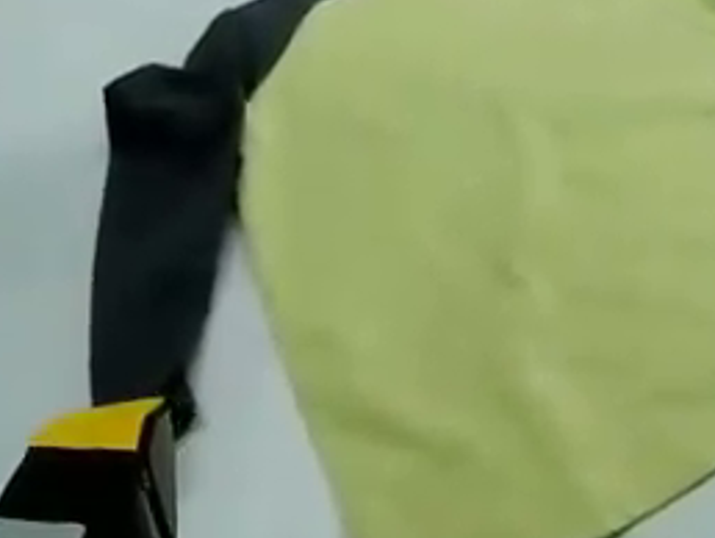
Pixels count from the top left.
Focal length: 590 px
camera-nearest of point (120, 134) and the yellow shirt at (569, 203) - The yellow shirt at (569, 203)
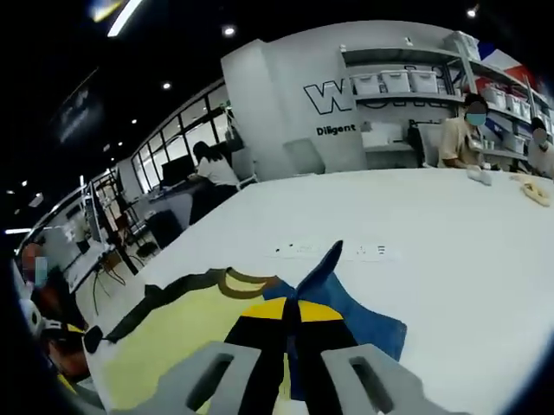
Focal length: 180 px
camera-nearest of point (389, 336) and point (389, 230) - Point (389, 336)
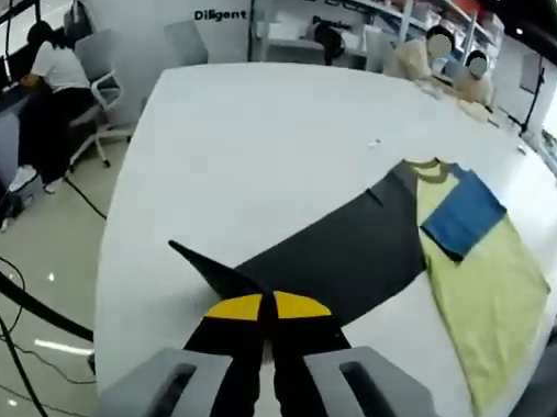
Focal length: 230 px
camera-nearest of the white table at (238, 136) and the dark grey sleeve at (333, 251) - The dark grey sleeve
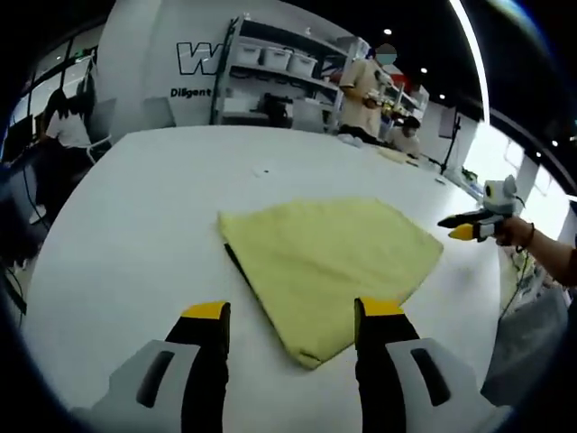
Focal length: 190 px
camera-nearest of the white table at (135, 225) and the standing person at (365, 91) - The white table
